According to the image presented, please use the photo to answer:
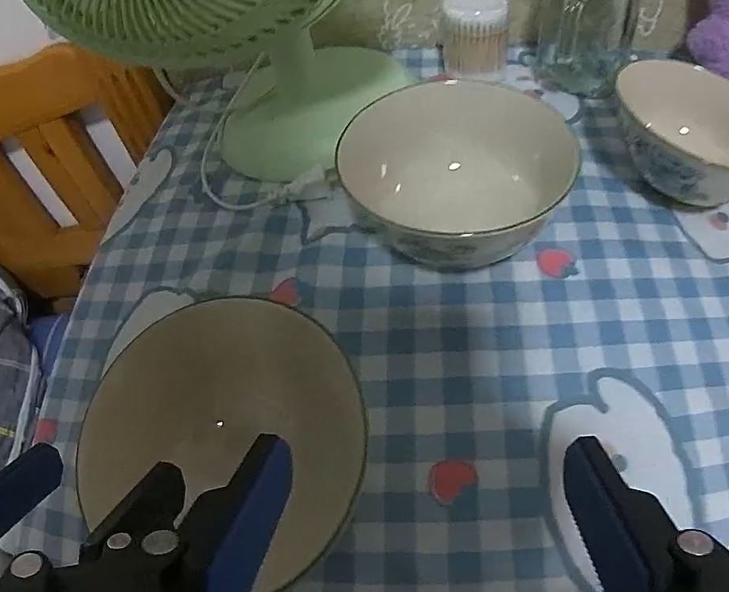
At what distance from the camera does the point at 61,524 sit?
8.88 inches

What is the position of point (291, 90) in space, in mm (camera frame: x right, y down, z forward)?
(-60, -160, 357)

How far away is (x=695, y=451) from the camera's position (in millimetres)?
198

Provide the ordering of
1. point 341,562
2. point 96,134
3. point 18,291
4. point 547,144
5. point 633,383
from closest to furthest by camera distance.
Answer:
1. point 341,562
2. point 633,383
3. point 547,144
4. point 96,134
5. point 18,291

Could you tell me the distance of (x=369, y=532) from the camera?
20.9cm

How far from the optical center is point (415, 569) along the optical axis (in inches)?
7.71

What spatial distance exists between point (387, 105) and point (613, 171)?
0.170 meters

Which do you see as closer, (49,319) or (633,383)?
(633,383)

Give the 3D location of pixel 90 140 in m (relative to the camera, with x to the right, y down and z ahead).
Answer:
(-0.353, -0.197, 0.532)

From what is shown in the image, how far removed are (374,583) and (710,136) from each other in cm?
35.9

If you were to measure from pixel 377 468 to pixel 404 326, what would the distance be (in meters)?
0.080

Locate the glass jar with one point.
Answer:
[590, 11]

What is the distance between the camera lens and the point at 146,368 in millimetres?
204

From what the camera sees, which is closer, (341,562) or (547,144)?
(341,562)

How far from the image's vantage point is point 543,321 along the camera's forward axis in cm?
25.6

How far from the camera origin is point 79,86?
1.418 ft

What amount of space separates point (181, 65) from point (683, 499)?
0.369m

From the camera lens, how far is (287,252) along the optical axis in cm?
31.0
